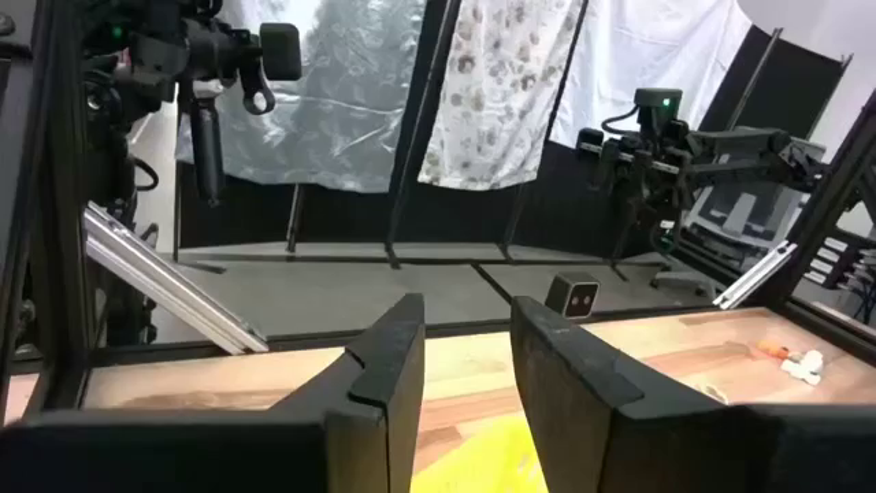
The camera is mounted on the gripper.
Prompt: Is the yellow bin at <494, 464> sitting left or right of the fingertips?
Response: right

Prompt: Where does the yellow bin at <494, 464> lie vertically with respect to the gripper's line of approach, according to the wrist camera?
Response: 180mm down

Prompt: Would the hand remain short of the yellow bin at <494, 464> following a 60mm forward move along its axis? Yes or no?
Response: yes

